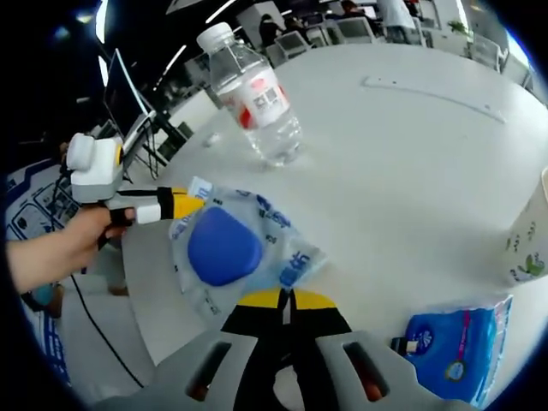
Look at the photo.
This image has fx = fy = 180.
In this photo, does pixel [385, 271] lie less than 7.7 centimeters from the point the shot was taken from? no
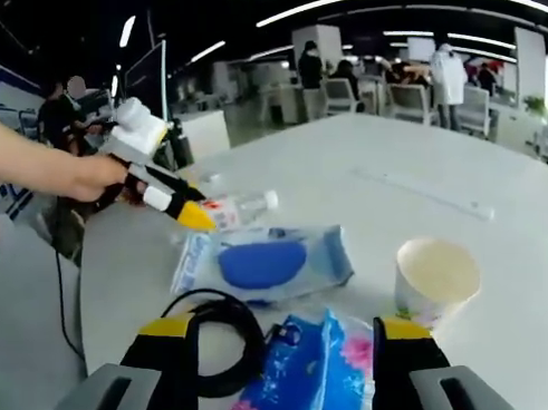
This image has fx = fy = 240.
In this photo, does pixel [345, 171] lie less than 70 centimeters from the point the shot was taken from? yes
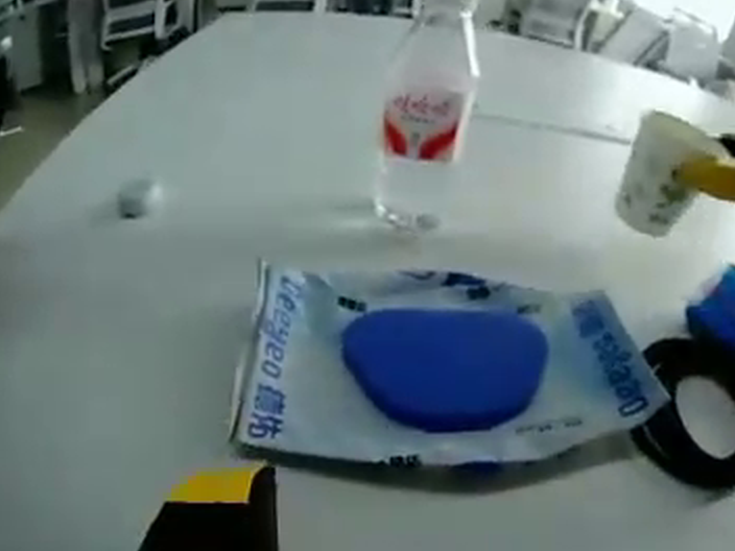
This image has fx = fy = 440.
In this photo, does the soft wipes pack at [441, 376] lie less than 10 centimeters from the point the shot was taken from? no
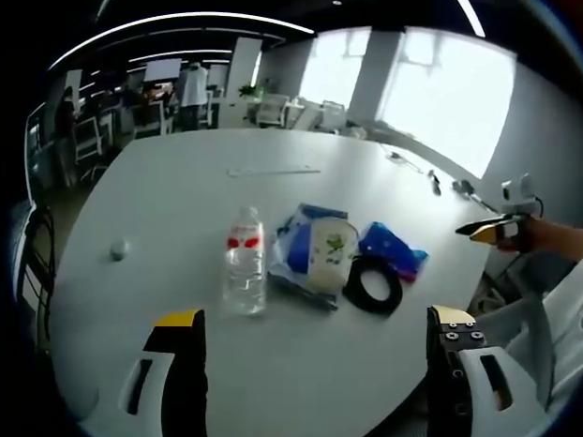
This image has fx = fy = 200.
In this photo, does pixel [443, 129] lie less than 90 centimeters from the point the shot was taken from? no
